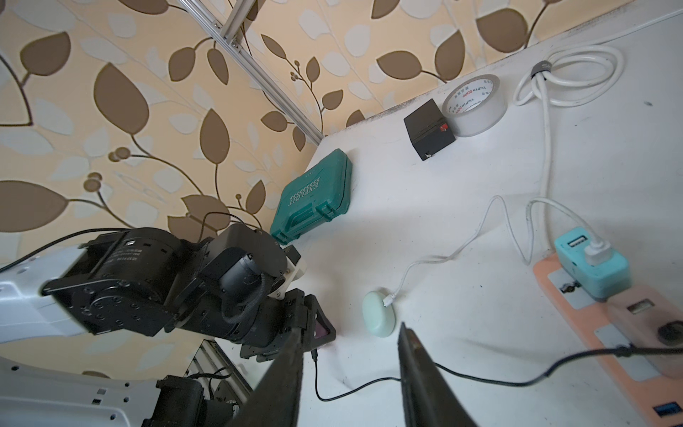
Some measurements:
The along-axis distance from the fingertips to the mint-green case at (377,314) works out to 18 centimetres.
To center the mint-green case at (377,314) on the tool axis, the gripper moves 4 centimetres right and 18 centimetres down.
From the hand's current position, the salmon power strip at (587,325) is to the right.
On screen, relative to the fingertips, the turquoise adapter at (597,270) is higher.
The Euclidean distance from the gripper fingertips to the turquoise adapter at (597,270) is 21 centimetres.
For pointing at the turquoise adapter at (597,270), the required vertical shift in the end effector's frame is down.
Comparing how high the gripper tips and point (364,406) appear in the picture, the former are higher.
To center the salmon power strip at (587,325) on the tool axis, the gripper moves 20 centimetres right and 8 centimetres down.
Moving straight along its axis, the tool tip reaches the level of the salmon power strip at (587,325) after 8 centimetres.
